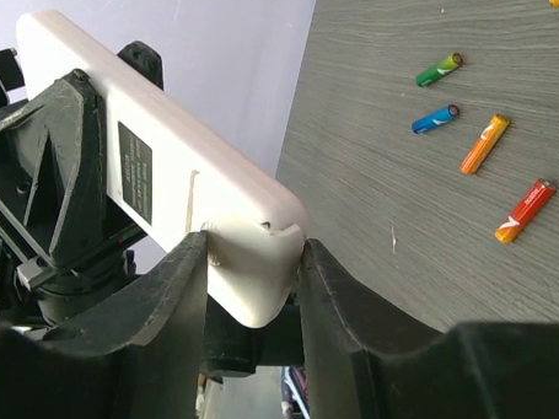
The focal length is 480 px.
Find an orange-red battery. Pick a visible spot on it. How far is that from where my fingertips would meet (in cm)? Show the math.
Where the fingertips would meet: pixel (253, 245), depth ≈ 14.9 cm
Orange-red battery: pixel (543, 191), depth ≈ 25.5 cm
Ahead = object depth - fingertip depth = 25.5 - 14.9 = 10.6 cm
Right of the fingertips ≈ 15.3 cm
Down from the fingertips ≈ -1.6 cm
Distance = sqrt(ahead^2 + right^2 + down^2) = sqrt(10.6^2 + 15.3^2 + (-1.6)^2) = 18.7 cm
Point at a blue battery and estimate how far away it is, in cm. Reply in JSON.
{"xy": [447, 113], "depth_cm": 33.7}
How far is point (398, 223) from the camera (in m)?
0.390
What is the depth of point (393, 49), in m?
0.431
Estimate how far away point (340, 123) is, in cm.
51.1
